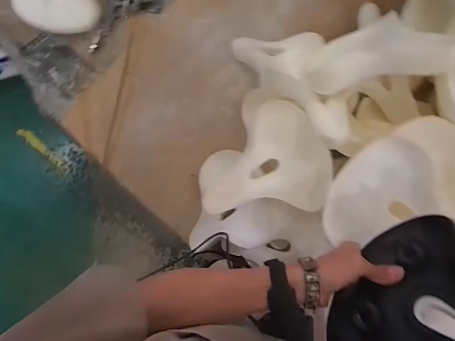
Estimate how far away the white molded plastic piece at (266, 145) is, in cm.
61.3
